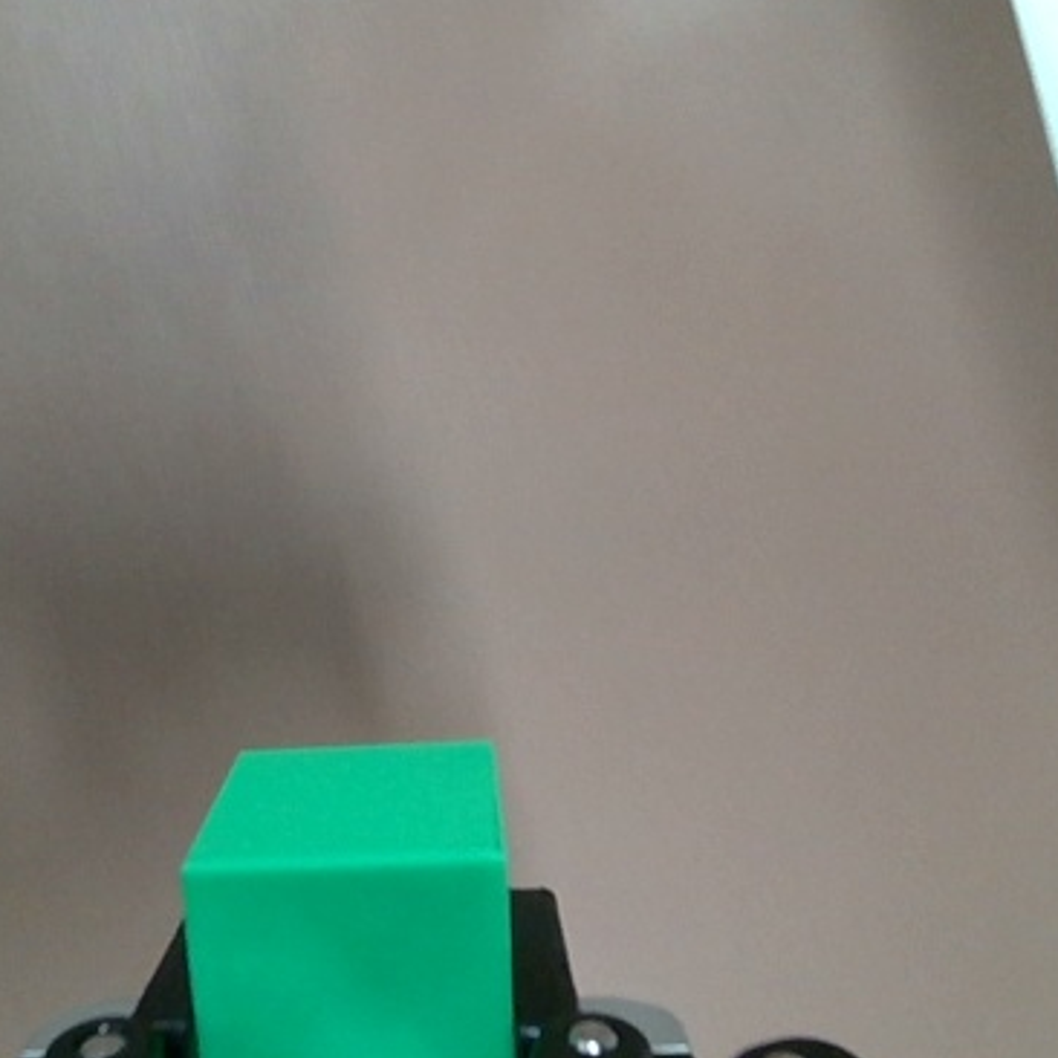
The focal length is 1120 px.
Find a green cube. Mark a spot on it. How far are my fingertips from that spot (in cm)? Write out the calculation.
Where the fingertips would meet: pixel (375, 946), depth ≈ 16.4 cm
Green cube: pixel (348, 923), depth ≈ 11.6 cm
Forward = object depth − fingertip depth = 11.6 − 16.4 = -4.8 cm
Right of the fingertips ≈ 0.0 cm
Down from the fingertips ≈ -2.0 cm
Straight-line distance = √(forward² + right² + down²) = √((-4.8)² + 0.0² + (-2.0)²) = 5.2 cm
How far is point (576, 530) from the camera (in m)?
0.260
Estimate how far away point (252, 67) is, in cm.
26.9
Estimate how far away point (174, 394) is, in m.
0.251
